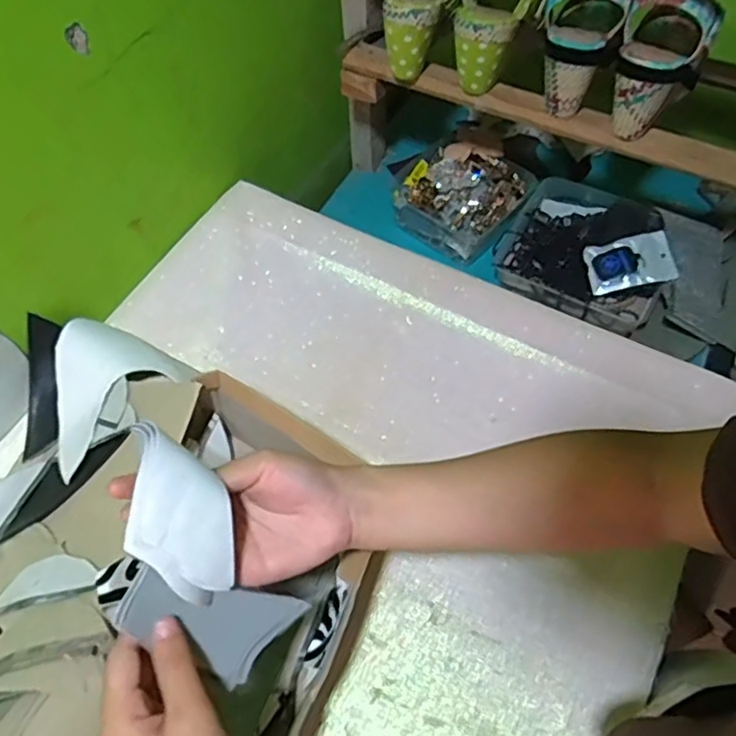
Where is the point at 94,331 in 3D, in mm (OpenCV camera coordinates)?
(-274, -37, 638)

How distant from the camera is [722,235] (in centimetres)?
81.4

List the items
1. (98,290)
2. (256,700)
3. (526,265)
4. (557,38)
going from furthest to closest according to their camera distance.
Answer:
(526,265) → (98,290) → (557,38) → (256,700)

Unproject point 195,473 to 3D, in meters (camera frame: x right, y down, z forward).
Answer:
(-0.097, 0.058, 0.365)

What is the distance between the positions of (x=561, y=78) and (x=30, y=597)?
0.653 metres

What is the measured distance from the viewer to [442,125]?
1.003m

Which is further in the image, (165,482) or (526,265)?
(526,265)

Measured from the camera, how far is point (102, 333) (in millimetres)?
642

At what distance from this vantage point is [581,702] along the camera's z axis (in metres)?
0.516

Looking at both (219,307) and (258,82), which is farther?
(258,82)

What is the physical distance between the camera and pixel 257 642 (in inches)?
15.55

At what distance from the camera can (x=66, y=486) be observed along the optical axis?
567mm

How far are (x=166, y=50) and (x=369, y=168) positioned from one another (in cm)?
42.1

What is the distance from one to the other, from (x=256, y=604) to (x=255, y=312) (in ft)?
1.174

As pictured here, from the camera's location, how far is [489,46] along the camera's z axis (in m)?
0.627

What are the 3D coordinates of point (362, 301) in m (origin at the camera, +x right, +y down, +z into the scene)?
(-0.006, -0.073, 0.684)

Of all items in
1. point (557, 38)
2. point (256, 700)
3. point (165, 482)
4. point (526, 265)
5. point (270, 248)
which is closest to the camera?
point (165, 482)

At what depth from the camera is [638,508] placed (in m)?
0.379

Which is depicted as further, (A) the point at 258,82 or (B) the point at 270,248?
(A) the point at 258,82

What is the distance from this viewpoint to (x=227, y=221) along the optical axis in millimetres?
732

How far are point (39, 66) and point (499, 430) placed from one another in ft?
1.669

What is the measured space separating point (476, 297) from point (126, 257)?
0.374 meters

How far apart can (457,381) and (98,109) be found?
1.395 ft
